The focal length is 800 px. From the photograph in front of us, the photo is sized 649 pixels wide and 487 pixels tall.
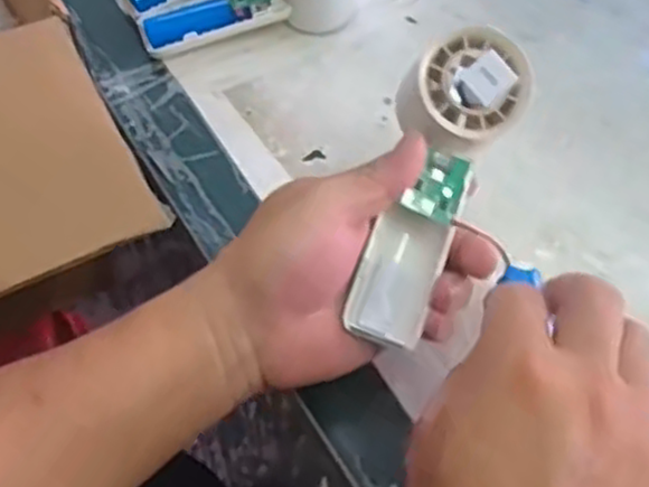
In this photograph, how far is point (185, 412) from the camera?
352 mm

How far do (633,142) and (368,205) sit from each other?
248 millimetres

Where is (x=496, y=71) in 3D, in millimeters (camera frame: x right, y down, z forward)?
(81, -81, 375)

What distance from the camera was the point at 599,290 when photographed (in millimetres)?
316

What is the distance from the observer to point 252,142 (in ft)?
1.675

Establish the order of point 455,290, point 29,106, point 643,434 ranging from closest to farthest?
1. point 643,434
2. point 455,290
3. point 29,106

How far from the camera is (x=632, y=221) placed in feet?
1.606

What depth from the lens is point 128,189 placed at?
0.417 metres

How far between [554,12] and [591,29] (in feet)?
0.098

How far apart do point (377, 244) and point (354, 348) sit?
0.170 ft

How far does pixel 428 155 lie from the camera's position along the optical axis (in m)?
0.382

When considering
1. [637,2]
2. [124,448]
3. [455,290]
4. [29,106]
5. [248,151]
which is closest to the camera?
[124,448]

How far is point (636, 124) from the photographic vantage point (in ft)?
1.743

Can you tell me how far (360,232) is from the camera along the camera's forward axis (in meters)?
0.371

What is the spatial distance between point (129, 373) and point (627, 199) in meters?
0.323

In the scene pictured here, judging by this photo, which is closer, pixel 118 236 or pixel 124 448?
pixel 124 448

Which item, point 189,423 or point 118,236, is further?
point 118,236

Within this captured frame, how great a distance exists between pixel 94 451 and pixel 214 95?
270 mm

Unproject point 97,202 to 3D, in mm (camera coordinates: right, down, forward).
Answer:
(-117, -22, 413)

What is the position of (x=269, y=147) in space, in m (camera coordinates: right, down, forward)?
(-0.035, -0.062, 0.509)

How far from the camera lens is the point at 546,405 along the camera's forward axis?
0.281 metres

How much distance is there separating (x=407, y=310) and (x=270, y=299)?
0.077 metres
